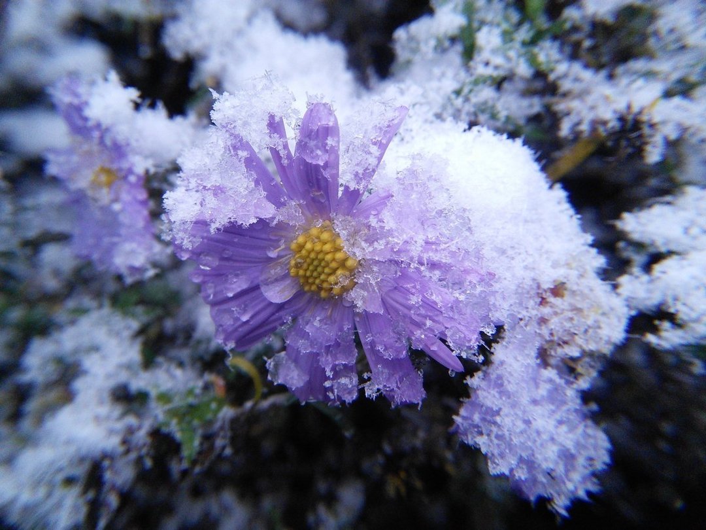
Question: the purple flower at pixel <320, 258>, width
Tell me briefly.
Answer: Close to 3.4 centimeters.

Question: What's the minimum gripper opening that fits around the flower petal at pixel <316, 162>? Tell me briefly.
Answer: Close to 0.4 centimeters.

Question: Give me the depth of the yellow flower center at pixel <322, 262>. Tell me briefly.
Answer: Approximately 4.9 centimeters.

